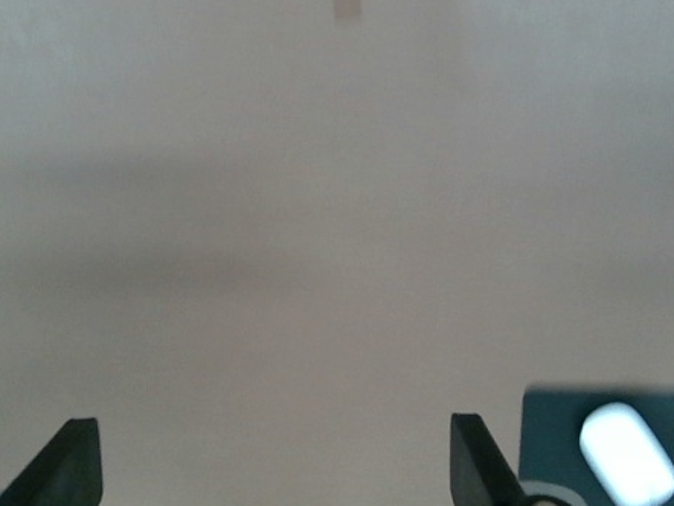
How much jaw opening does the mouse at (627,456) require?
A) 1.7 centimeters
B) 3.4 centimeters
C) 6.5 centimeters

C

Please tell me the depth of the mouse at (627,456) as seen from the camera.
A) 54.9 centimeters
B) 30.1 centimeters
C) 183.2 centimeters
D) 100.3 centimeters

A

